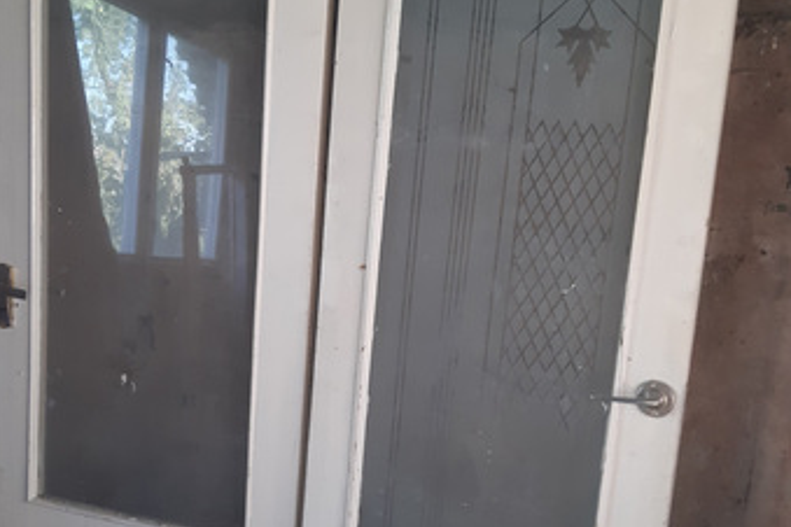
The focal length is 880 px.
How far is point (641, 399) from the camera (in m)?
1.45
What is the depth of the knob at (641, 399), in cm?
147.6
